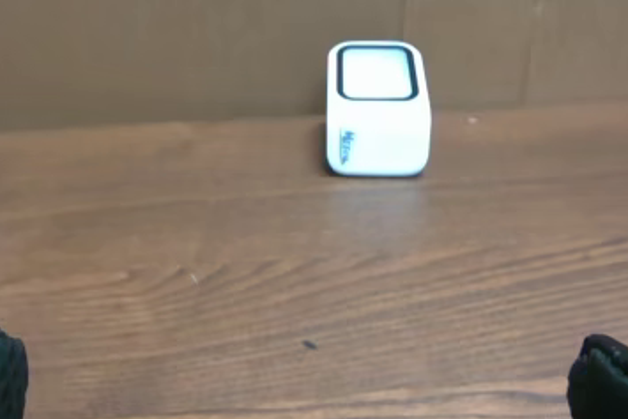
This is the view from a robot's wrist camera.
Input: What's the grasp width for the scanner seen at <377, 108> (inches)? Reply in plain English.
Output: Close to 3.5 inches.
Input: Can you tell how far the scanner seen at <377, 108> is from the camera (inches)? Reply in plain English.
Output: Close to 19.5 inches.
